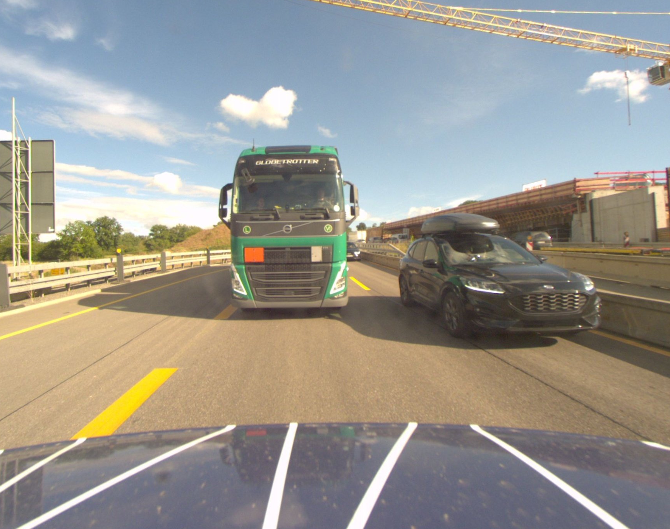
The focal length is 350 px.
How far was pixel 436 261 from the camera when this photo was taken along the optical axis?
7634 millimetres

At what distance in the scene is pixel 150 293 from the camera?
39.8 feet

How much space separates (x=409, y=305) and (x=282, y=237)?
3.33 meters

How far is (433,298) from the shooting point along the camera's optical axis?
6.54 metres

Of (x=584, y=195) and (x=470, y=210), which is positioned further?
(x=470, y=210)

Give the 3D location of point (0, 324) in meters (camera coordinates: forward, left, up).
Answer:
(7.40, 7.81, -1.43)

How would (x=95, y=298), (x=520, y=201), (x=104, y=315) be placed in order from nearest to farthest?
(x=104, y=315) < (x=95, y=298) < (x=520, y=201)

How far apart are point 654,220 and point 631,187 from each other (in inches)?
233

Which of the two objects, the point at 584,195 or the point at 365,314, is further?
the point at 584,195

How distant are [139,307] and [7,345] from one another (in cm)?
351

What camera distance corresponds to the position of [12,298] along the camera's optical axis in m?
8.54

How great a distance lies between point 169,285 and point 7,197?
6276 millimetres

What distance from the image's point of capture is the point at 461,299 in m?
5.75

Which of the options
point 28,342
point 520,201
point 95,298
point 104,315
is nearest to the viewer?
point 28,342

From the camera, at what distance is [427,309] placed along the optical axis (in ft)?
22.4

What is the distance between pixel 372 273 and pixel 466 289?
39.1 ft

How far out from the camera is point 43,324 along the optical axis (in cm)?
751

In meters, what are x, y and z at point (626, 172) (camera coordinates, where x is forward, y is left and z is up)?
(33.01, -24.54, 7.94)

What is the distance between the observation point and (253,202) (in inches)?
342

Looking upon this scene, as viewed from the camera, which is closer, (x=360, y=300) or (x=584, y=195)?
(x=360, y=300)

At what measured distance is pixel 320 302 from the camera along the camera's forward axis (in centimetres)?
733

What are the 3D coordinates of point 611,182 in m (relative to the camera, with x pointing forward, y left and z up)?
(32.46, -22.94, 6.96)

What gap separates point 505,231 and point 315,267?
145 ft
